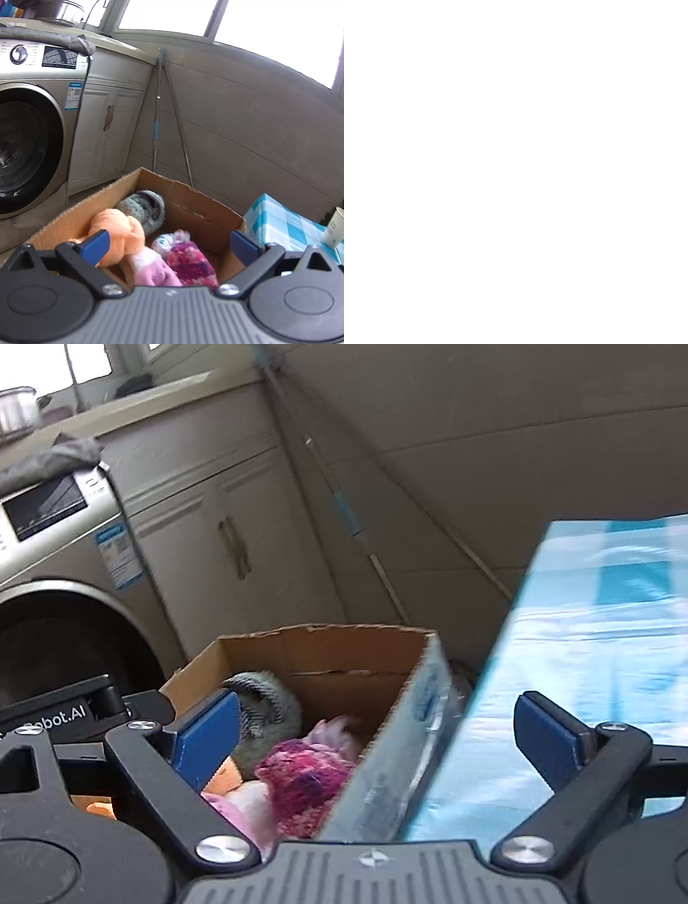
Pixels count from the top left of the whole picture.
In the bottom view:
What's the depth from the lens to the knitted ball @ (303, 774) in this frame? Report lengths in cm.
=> Estimated at 29.8 centimeters.
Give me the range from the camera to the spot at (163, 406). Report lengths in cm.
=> The camera is 93.8 centimeters from the spot at (163, 406).
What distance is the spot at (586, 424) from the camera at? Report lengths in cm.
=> I'd estimate 78.8 centimeters.
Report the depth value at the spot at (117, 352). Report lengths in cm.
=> Looks like 139.1 centimeters.
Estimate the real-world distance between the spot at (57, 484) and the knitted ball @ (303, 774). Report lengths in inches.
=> Roughly 27.0 inches.
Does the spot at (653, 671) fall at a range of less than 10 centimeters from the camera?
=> no
